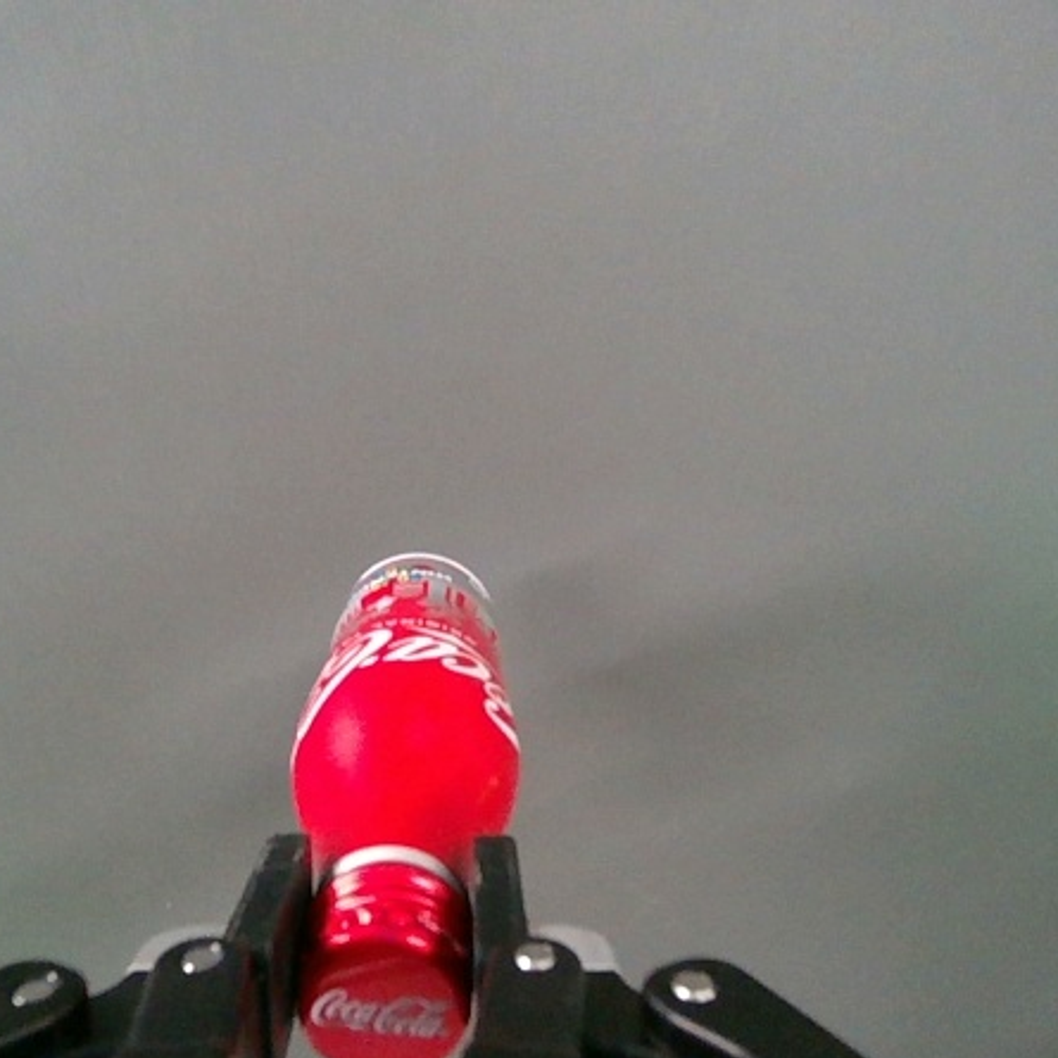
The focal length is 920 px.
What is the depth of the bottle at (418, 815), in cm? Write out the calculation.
True size ≈ 4.1 cm
Edge pixels: (298, 815), (509, 815)
Apparent size = 509 - 298 = 211 px
Distance from the camera = focal length * true size / apparent size = 920 * 4.1 / 211 = 17.9 cm
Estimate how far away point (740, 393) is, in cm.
43.0
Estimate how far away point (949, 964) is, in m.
0.510
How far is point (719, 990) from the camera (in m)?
0.098
